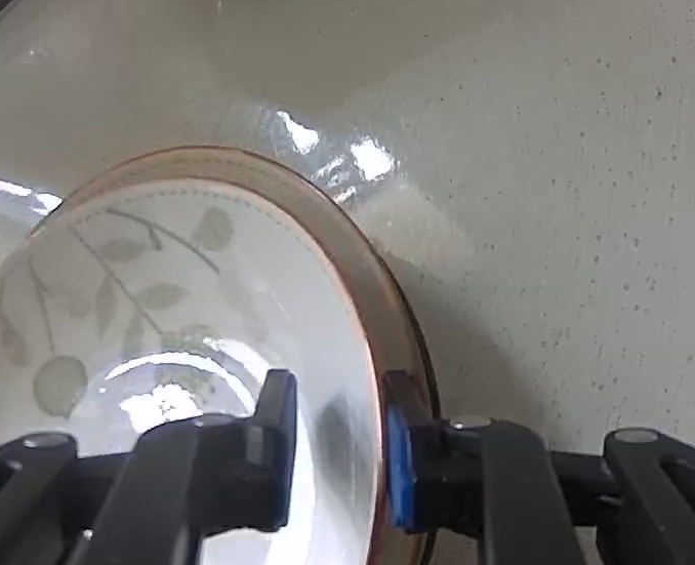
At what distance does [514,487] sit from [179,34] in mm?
279

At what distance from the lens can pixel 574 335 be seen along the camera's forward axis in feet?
0.643

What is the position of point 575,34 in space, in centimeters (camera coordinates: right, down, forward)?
(7.2, -7.6, 22.0)

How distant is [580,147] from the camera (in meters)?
0.210

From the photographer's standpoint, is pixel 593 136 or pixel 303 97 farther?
pixel 303 97

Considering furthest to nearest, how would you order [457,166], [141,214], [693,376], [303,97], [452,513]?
1. [303,97]
2. [457,166]
3. [141,214]
4. [693,376]
5. [452,513]

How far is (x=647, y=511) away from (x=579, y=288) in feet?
0.435

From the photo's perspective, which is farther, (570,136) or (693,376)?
(570,136)

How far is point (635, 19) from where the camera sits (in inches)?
8.31

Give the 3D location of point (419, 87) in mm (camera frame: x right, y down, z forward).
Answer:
(24, -64, 242)

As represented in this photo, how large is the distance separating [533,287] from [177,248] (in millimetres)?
97

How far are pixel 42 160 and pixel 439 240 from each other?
206mm

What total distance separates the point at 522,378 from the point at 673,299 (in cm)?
4.6

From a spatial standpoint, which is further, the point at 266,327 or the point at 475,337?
the point at 475,337

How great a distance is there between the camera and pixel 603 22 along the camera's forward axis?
216mm

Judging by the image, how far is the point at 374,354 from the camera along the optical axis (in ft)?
0.469

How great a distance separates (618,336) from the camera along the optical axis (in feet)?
0.623

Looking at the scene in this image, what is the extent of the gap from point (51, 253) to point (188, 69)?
0.405 feet

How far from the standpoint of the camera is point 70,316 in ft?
0.689

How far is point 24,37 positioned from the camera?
1.233 feet

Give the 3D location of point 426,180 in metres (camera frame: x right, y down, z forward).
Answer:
(0.025, -0.031, 0.231)

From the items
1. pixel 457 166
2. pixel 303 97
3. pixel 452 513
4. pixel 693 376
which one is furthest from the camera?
pixel 303 97

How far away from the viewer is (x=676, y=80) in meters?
0.200
